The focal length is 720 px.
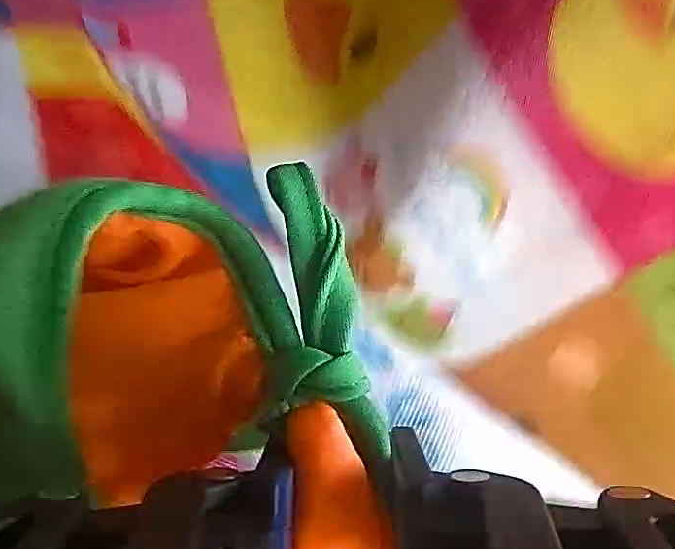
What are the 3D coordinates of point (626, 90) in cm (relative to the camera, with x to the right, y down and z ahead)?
(15.4, -9.8, 35.7)

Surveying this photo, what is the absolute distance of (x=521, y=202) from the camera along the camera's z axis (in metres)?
0.41

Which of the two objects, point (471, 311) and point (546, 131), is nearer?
point (546, 131)

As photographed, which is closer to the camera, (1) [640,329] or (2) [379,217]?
(1) [640,329]

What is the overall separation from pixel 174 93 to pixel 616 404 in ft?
1.22

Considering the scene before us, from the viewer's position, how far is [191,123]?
0.50 meters

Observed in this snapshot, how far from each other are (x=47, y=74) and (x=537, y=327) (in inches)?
12.16

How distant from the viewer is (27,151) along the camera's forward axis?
0.27 metres

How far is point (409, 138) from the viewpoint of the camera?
1.447 feet

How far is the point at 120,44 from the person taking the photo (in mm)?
533

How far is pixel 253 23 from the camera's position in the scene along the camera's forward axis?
0.55 m

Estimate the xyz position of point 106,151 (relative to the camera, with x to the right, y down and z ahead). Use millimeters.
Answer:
(-93, -50, 279)

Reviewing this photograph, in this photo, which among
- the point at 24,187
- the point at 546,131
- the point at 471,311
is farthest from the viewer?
the point at 471,311

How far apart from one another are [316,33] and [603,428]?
1.126ft

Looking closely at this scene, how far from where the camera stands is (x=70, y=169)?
265 mm

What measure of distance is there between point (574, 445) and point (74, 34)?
0.38m

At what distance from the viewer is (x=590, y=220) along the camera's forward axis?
1.287 ft

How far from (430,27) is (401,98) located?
0.05 metres

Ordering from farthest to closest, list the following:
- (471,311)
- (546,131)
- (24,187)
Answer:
(471,311) → (546,131) → (24,187)

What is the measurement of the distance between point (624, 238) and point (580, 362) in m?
0.08

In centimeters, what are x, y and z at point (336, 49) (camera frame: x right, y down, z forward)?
(-0.1, -16.3, 50.7)

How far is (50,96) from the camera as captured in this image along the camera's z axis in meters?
0.30
